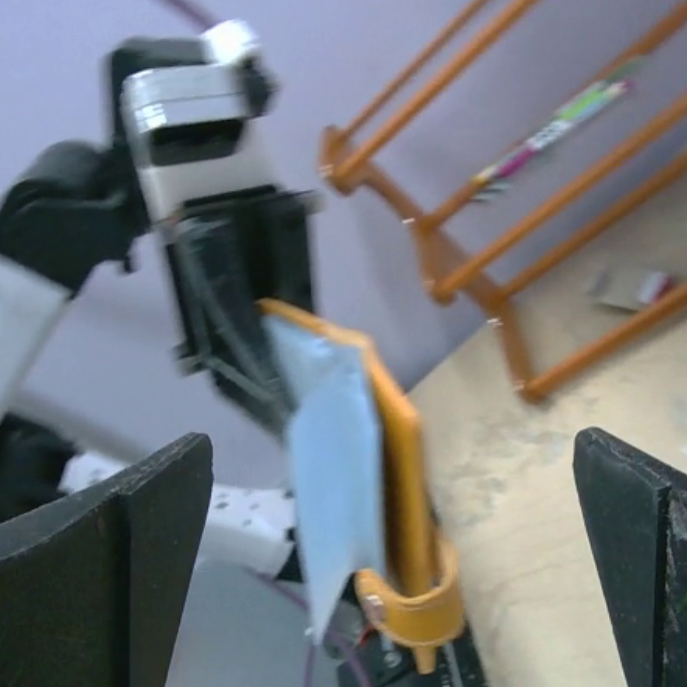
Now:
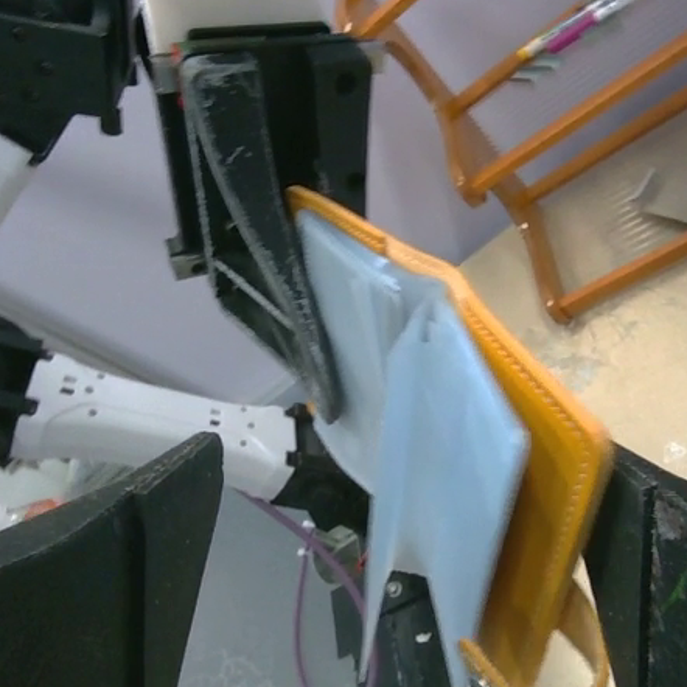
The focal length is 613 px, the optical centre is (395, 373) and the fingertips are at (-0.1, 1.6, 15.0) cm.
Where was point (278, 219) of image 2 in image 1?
[254, 322]
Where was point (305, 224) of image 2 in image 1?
[272, 322]
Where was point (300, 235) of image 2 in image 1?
[270, 331]
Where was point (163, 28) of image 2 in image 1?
[171, 202]
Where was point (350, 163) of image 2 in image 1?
[301, 278]
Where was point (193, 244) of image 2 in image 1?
[195, 348]
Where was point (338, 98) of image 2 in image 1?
[288, 234]
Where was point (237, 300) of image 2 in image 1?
[229, 387]
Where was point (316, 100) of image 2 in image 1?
[273, 237]
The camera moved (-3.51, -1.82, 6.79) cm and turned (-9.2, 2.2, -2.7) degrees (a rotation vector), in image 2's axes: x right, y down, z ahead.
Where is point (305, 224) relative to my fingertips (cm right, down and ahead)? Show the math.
In image 1: (272, 322)
Lens distortion: small
With the camera's turn undone = (272, 322) rotated by (9.2, -2.2, 2.7) degrees = (249, 213)
Disparity in x = 249 - 305 = -56 px
Pixels from centre = 249 - 395 = -146 px
Depth = (focal length * move right - pixels from centre * move ahead) / disparity = (613 * (-3.51) - (-146) * 6.79) / (-56) = (-2151.63 - (-991.34)) / (-56) = -1160.29 / (-56) = 20.7 cm
Right of the camera = (x - centre x) * depth / focal length = (305 - 395) * 20.7 / 613 = -3.0 cm
Down from the camera = (y - centre y) * depth / focal length = (224 - 373) * 20.7 / 613 = -5.0 cm
From the fingertips = (right, down, depth) - fingertips = (-3.0, -5.0, 20.7) - (-0.1, 1.6, 15.0) = (-2.9, -6.6, 5.7) cm
If I closed now, would that point be between the fingertips? no
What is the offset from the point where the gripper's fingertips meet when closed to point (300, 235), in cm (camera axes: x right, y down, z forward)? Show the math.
In image 1: (270, 331)
Lens distortion: small
With the camera's turn undone = (270, 331) rotated by (9.2, -2.2, 2.7) degrees = (246, 223)
Disparity in x = 246 - 300 = -54 px
Pixels from centre = 246 - 395 = -149 px
Depth = (focal length * move right - pixels from centre * move ahead) / disparity = (613 * (-3.51) - (-149) * 6.79) / (-54) = (-2151.63 - (-1011.71)) / (-54) = -1139.92 / (-54) = 21.1 cm
Right of the camera = (x - centre x) * depth / focal length = (300 - 395) * 21.1 / 613 = -3.3 cm
Down from the camera = (y - centre y) * depth / focal length = (235 - 373) * 21.1 / 613 = -4.8 cm
From the fingertips = (right, down, depth) - fingertips = (-3.3, -4.8, 21.1) - (-0.1, 1.6, 15.0) = (-3.2, -6.4, 6.1) cm
If I closed now, would that point be between the fingertips? no
